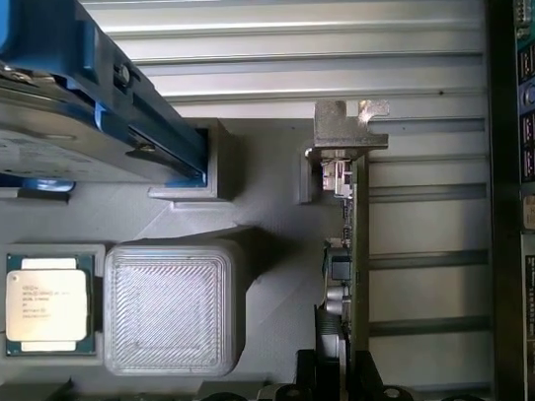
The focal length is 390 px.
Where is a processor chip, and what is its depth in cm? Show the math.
Position in the image: (45, 300)
Edge pixels: (46, 270), (46, 341)
Size in pixels = 341 - 270 = 71 px
True size ≈ 3.7 cm
Distance = focal length × true size / size in pixels = 390 × 3.7 / 71 = 20.3 cm
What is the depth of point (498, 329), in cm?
21.2
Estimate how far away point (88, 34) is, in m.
0.074
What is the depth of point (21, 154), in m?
0.136
